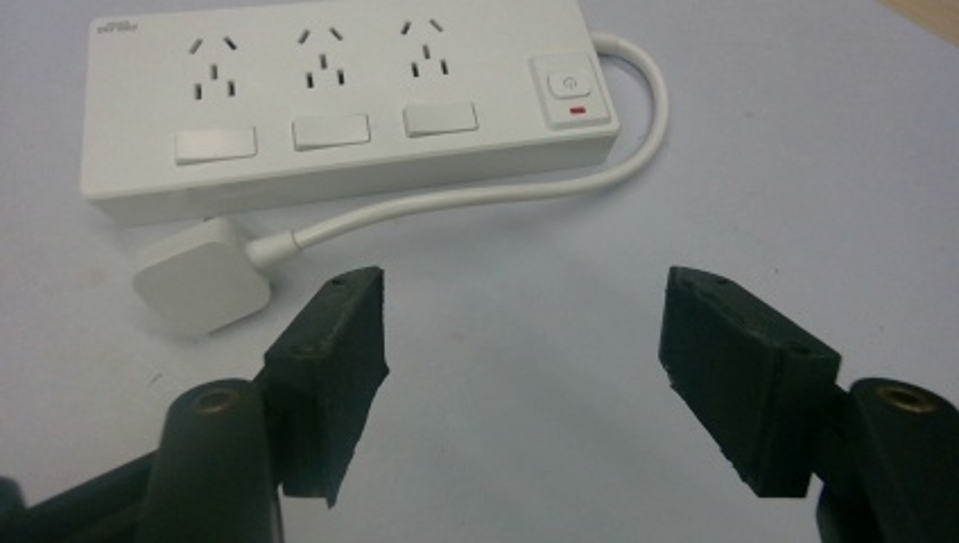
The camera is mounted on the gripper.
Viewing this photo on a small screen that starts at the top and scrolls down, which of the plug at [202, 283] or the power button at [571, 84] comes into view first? The power button.
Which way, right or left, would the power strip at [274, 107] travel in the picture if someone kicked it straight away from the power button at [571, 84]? Left.
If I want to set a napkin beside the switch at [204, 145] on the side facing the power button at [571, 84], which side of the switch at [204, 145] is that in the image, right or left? Right.
